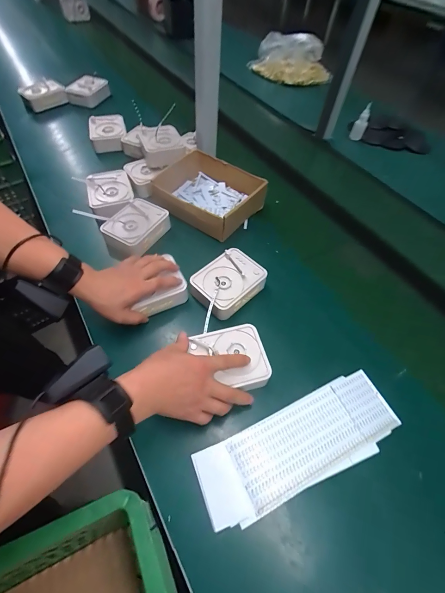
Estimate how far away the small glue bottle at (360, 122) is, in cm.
92.7
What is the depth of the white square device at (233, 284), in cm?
54.3
